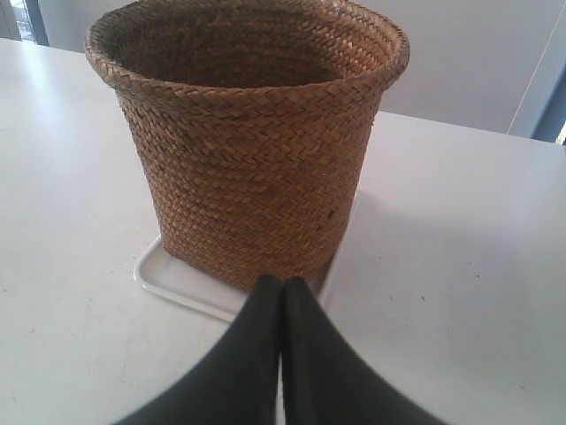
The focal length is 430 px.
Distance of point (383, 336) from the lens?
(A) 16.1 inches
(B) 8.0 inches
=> A
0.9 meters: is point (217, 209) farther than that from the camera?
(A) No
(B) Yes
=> A
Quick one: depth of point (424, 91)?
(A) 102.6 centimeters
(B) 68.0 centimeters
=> A
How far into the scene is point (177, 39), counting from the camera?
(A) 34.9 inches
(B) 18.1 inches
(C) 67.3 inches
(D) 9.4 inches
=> B
